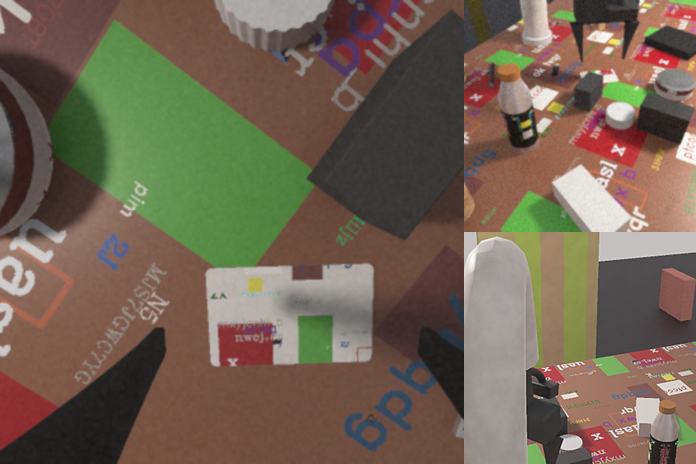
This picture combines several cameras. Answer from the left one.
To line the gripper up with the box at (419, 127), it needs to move 42 millimetres to the right.
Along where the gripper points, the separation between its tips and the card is 51 millimetres.
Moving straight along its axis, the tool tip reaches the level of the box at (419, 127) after 7 millimetres.
